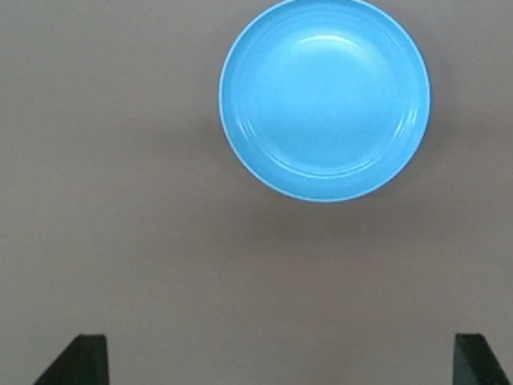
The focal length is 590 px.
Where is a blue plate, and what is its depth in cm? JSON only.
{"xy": [323, 76], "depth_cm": 56.4}
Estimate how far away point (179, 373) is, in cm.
63.8
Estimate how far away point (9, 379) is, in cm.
64.5
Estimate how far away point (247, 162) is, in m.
0.57
